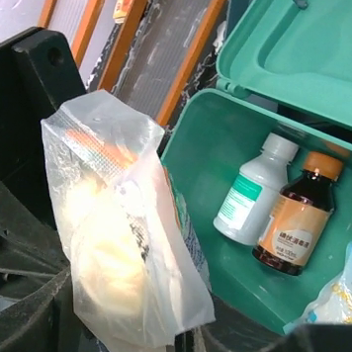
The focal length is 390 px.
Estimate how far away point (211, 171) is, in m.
0.353
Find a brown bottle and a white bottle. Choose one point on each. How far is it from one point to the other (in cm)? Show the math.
Brown bottle: at (295, 226), depth ~ 30.7 cm
White bottle: at (253, 201), depth ~ 34.1 cm
Difference across the image ~ 3.2 cm
Depth difference = 34.1 - 30.7 = 3.4 cm
Distance = sqrt(difference across the image**2 + depth difference**2) = sqrt(3.2**2 + 3.4**2) = 4.7 cm
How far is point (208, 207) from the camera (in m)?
0.372
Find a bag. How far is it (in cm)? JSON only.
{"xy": [120, 260], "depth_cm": 10.2}
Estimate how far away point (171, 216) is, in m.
0.092
